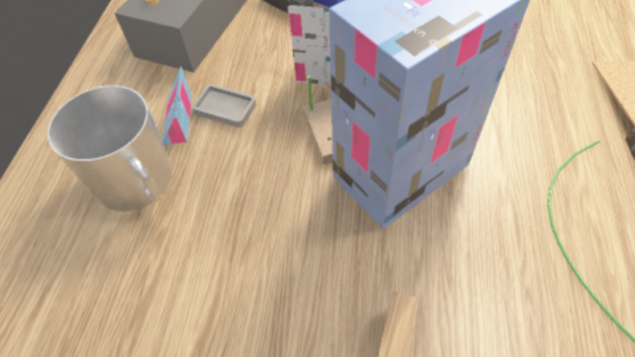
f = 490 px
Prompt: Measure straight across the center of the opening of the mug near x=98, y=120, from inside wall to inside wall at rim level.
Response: 10 cm

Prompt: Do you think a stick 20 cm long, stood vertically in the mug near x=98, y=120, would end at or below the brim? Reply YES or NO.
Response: NO

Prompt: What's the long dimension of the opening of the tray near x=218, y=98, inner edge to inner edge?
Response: 6 cm

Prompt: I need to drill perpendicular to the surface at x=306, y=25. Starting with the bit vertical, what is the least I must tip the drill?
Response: 90 deg

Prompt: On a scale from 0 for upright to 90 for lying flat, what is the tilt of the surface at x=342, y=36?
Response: 0 deg

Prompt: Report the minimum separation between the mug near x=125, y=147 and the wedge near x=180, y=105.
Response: 1 cm

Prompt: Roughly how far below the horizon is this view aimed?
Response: 57 deg

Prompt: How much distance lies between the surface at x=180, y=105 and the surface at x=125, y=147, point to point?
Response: 13 cm

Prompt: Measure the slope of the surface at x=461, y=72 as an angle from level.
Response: 90 deg

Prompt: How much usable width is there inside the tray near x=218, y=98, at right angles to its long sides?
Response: 4 cm

